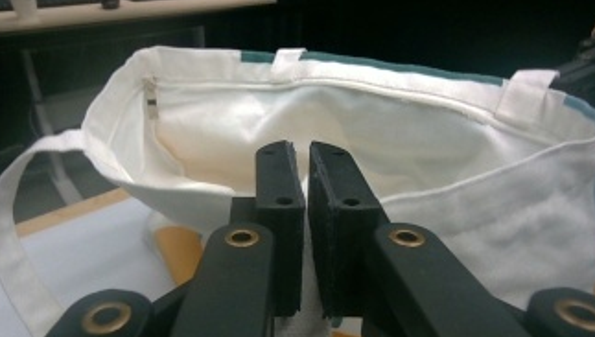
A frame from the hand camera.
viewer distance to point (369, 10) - 1.5 m
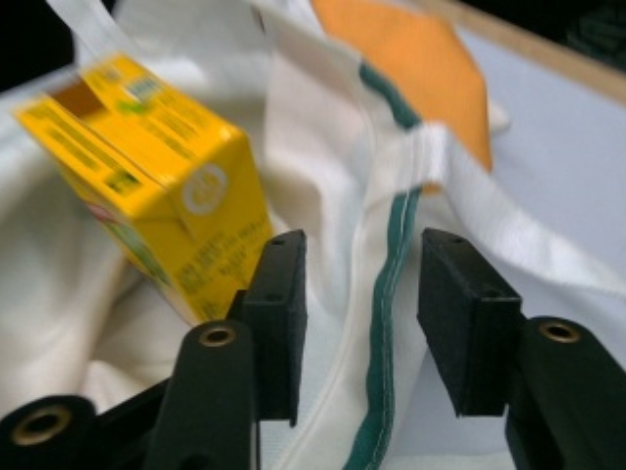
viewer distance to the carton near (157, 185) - 0.1 m
